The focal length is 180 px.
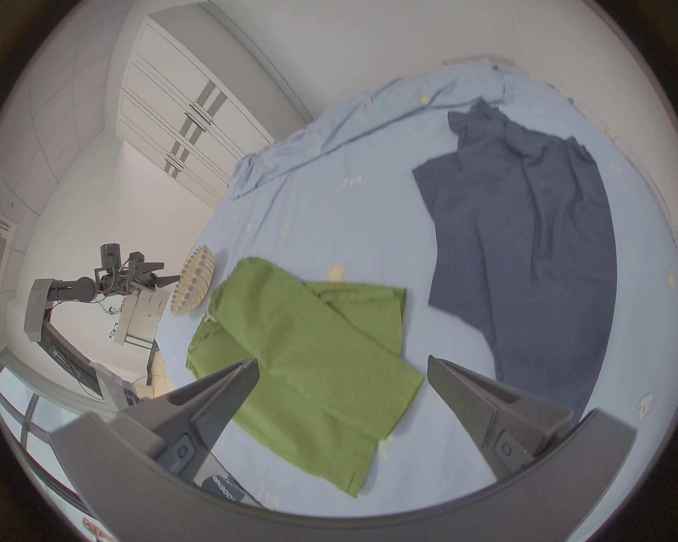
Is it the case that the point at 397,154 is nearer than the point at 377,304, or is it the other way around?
the point at 377,304

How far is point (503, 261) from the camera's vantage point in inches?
6.41

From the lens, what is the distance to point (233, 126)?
0.989 m

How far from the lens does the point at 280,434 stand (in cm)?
18.9

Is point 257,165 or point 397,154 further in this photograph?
point 257,165

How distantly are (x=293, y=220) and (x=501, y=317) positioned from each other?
0.452 metres

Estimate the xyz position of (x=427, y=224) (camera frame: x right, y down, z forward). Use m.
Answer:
(0.135, -0.070, 0.255)

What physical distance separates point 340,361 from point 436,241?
0.207 metres

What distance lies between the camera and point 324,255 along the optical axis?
335 millimetres

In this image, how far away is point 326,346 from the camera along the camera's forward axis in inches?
9.58

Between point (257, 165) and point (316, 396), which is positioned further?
point (257, 165)

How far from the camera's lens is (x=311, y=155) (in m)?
0.588

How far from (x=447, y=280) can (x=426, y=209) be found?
0.130 meters

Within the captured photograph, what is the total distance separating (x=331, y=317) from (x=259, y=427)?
210mm

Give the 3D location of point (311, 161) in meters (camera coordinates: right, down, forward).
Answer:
(-0.096, -0.393, 0.593)

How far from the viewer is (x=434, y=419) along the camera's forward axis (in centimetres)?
14.3

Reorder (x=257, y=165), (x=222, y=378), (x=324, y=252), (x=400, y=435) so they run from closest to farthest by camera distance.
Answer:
1. (x=222, y=378)
2. (x=400, y=435)
3. (x=324, y=252)
4. (x=257, y=165)

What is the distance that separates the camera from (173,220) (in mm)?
2272

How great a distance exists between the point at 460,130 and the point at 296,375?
54.2 cm

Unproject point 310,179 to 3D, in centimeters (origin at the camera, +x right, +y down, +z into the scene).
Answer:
(-8.5, -27.9, 52.0)

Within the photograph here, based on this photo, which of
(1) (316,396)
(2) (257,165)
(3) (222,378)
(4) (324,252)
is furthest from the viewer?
(2) (257,165)

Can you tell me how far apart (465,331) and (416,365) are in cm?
6.6

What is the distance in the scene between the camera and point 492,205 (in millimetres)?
196
